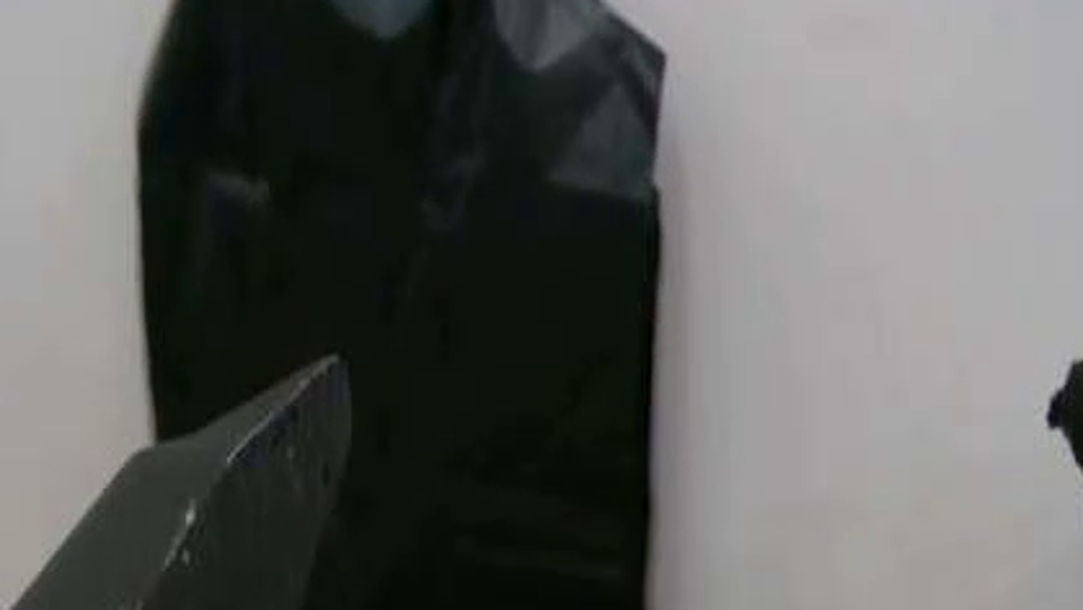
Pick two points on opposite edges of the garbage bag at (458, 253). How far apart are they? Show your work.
Physical size ≈ 29.6 cm
Edges: (142, 246), (656, 259)
Size in pixels = √((656 - 142)² + (259 - 246)²) = 514 px
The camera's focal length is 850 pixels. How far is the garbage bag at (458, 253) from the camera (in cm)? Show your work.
Distance = focal length × physical size / size in pixels = 850 × 29.6 / 514 = 48.9 cm
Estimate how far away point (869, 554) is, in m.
0.505
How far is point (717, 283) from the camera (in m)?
0.485
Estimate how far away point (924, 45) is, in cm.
43.7
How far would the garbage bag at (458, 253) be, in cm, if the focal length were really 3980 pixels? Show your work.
Distance = focal length × physical size / size in pixels = 3980 × 29.6 / 514 = 229.2 cm
